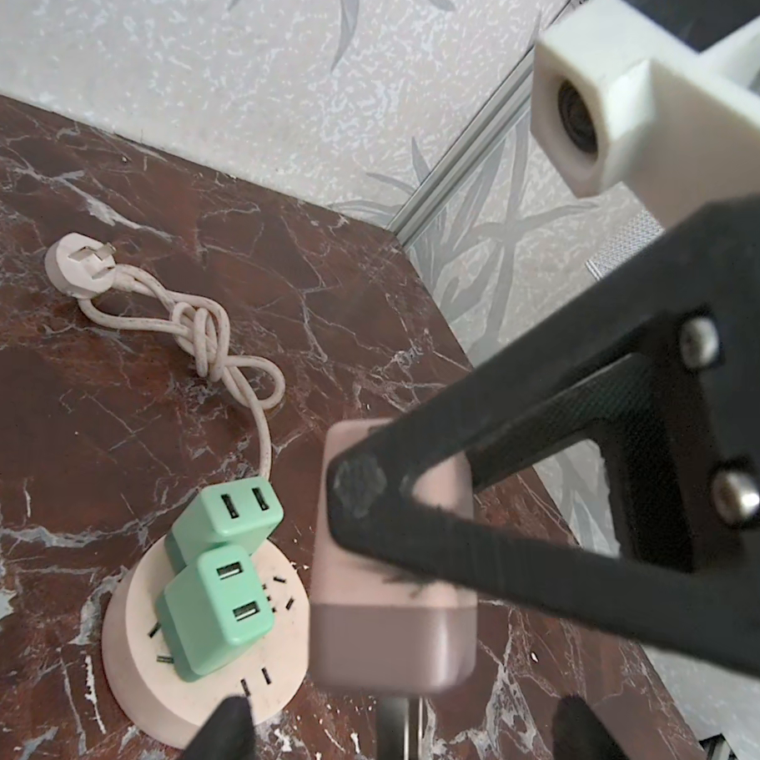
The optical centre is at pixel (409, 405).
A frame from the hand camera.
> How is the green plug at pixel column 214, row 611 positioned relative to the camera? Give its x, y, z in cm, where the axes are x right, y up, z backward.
(-8.1, -7.9, -23.5)
